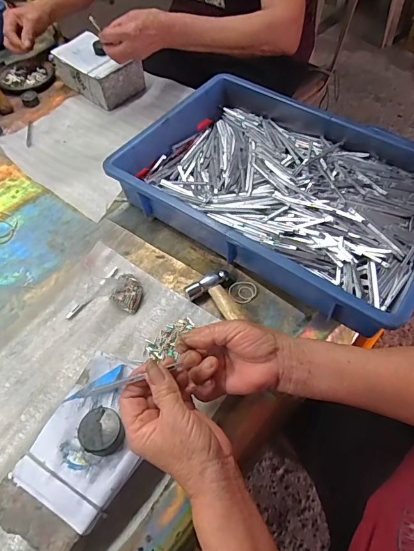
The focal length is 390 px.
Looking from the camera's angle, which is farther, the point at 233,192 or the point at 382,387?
the point at 233,192

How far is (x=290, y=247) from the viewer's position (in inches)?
18.89

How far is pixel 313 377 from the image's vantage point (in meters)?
0.36

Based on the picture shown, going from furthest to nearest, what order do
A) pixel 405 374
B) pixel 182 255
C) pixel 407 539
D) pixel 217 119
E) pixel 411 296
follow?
pixel 217 119, pixel 182 255, pixel 411 296, pixel 405 374, pixel 407 539

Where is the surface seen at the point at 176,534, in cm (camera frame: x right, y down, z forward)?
(-2.7, 24.4, 37.0)

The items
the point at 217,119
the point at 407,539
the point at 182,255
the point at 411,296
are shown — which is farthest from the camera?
the point at 217,119

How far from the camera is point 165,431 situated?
307 millimetres

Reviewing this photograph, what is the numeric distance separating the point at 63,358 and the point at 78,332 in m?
0.04

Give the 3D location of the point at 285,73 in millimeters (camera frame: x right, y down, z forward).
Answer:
(191, -491, 919)

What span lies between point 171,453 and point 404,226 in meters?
0.39

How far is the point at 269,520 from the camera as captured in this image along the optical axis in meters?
0.80

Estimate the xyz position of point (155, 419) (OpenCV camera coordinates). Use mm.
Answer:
(-43, 120, 328)

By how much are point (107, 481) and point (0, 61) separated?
86.4cm

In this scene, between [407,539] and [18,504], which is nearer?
[407,539]

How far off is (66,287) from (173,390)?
0.835 feet

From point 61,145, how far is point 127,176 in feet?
0.74

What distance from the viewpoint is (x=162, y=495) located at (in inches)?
14.78

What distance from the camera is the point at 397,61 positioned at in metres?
1.61

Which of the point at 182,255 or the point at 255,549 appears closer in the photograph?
the point at 255,549

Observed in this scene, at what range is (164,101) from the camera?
2.336ft

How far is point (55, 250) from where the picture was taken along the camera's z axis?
1.815 feet

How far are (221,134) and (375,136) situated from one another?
9.57 inches

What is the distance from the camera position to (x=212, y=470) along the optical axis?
0.979 ft
